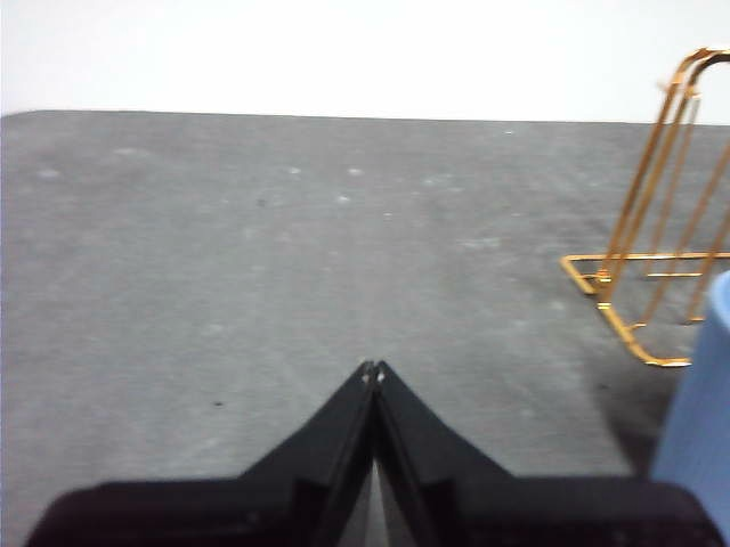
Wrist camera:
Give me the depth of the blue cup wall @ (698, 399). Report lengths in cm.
Around 21.0 centimetres
